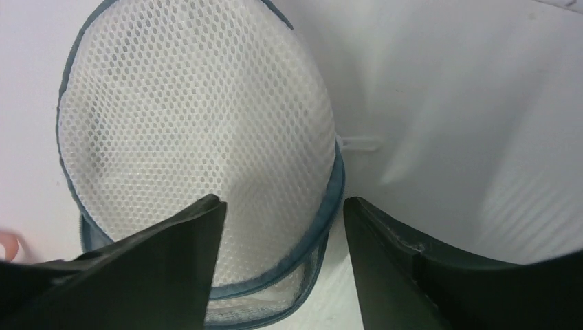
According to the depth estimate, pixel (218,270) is 6 inches from the camera.
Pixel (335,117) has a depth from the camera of 6 inches.
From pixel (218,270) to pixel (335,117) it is 4 inches.
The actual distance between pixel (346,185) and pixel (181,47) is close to 4 inches.
